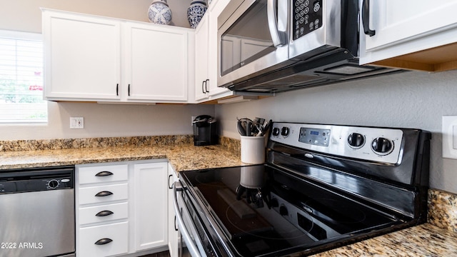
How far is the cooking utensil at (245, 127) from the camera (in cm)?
147.9
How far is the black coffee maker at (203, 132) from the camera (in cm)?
236.5
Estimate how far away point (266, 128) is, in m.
1.43
